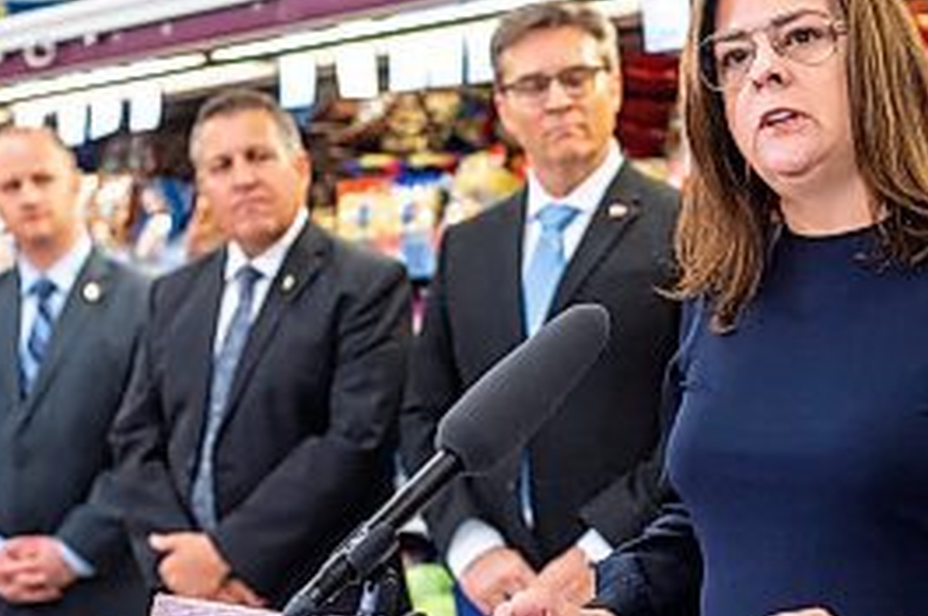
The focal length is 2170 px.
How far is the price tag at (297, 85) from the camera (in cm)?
446.5
